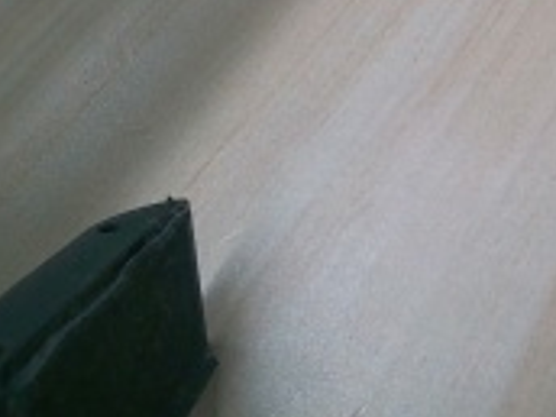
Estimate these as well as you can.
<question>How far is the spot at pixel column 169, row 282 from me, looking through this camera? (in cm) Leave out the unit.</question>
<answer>8</answer>
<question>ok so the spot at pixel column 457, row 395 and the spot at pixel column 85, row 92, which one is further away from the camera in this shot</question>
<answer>spot at pixel column 85, row 92</answer>
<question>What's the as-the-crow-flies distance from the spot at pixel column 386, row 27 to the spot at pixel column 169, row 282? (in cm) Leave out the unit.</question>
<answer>7</answer>
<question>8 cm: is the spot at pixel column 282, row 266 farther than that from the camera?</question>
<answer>yes</answer>
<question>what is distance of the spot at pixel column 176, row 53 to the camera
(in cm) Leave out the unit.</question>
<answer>13</answer>
